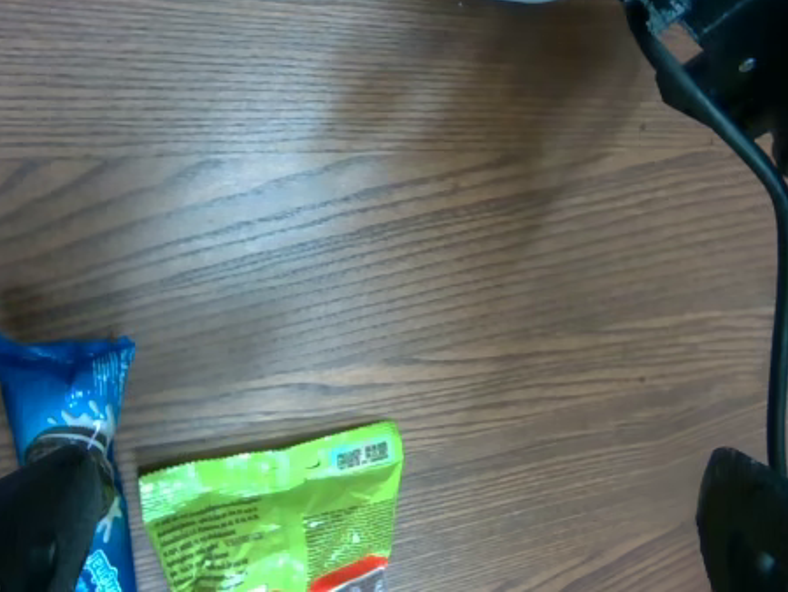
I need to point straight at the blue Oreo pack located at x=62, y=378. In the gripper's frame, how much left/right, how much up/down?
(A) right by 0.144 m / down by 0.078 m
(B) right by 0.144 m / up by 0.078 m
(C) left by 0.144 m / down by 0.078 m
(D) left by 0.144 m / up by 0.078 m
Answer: (C)
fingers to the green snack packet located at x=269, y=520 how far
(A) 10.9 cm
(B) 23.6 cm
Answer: (B)
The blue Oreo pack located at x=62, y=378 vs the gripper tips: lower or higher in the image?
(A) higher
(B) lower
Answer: (A)
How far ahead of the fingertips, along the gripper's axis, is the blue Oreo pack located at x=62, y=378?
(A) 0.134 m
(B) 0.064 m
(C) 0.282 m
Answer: (A)
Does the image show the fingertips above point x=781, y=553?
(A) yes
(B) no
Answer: (A)
